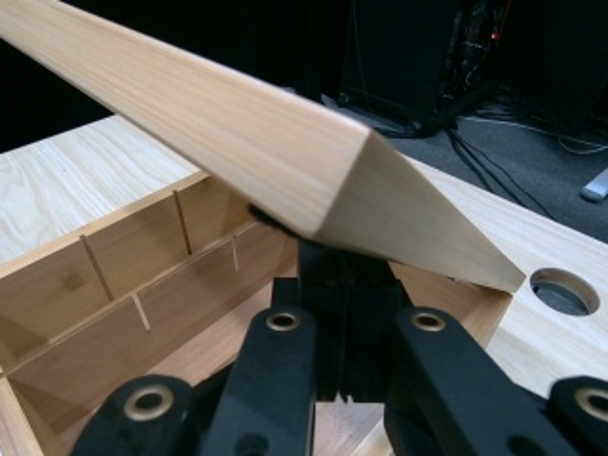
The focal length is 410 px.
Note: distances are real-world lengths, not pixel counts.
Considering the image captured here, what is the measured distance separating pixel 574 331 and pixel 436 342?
304 millimetres

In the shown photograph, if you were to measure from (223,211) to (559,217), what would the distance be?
1.492 meters

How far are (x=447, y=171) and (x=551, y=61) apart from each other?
2.722ft

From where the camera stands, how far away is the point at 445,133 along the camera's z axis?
1.907 m

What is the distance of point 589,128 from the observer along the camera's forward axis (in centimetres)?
199.9

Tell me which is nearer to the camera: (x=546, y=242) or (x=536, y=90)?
(x=546, y=242)

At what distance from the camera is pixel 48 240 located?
37.1cm

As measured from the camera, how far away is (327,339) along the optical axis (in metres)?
0.079

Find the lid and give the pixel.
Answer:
[208,118]

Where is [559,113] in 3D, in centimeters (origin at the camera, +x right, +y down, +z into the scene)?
(119.3, -53.7, 193.9)

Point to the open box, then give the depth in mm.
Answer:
(86, 285), 282 mm

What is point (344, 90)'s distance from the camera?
1.970m

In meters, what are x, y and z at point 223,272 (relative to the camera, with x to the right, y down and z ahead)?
(-0.054, 0.030, 0.273)

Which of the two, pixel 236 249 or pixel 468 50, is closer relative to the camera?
pixel 236 249

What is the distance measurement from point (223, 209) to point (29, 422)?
199 mm

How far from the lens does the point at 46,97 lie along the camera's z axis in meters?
0.894

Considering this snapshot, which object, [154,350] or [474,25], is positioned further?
[474,25]

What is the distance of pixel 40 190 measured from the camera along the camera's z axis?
427mm

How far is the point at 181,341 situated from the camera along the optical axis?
0.277 meters
